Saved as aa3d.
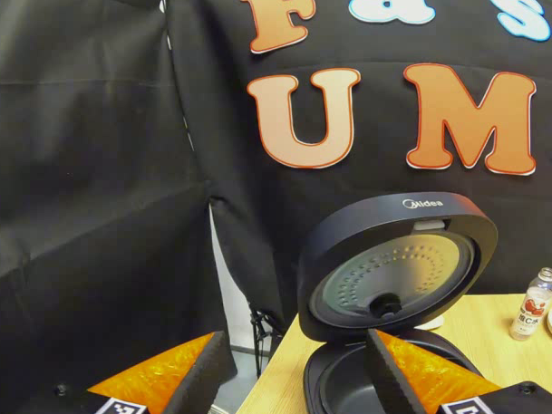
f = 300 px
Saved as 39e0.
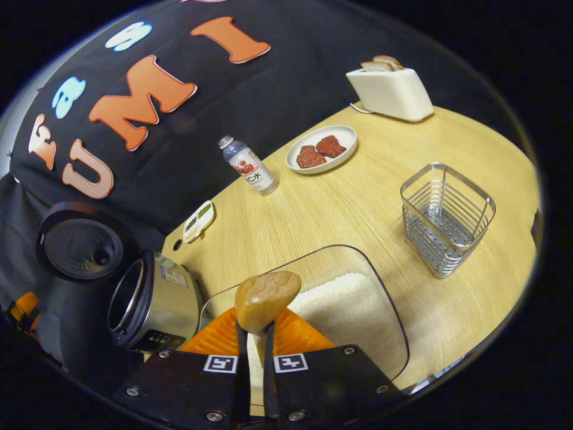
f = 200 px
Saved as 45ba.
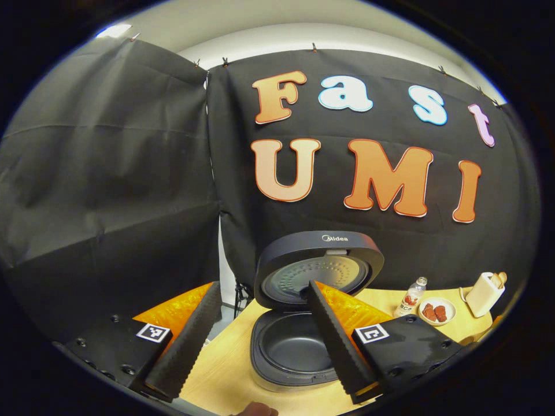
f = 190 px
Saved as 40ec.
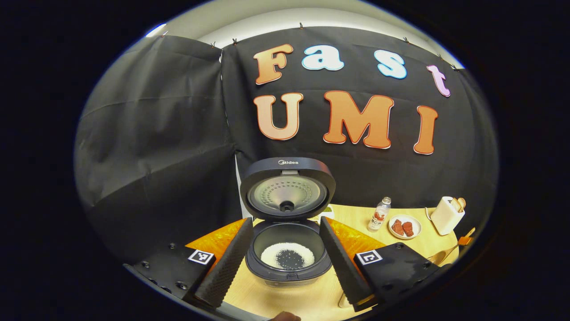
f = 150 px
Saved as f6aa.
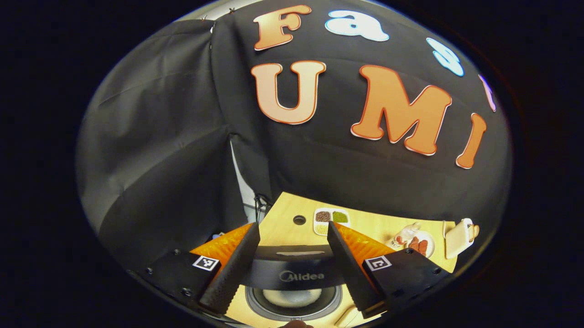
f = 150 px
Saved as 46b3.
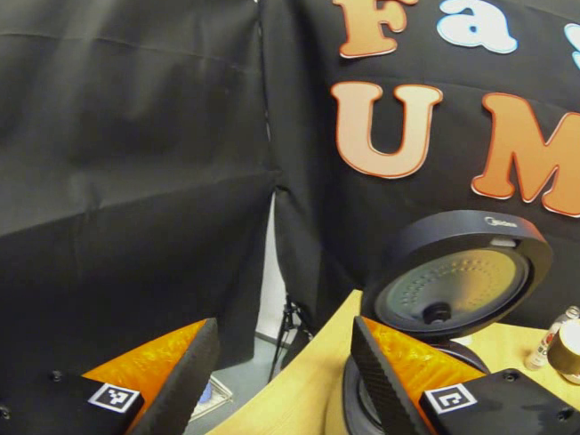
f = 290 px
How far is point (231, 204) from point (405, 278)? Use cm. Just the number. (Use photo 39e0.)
52.7

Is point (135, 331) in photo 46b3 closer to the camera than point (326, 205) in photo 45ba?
Yes.

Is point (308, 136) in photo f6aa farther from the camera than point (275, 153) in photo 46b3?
No.

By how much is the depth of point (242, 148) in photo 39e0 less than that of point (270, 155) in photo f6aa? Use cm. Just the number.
44.8

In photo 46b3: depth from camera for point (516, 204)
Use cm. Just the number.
57.3

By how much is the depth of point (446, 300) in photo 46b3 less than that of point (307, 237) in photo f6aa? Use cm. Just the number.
18.8

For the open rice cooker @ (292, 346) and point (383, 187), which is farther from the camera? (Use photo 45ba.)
point (383, 187)

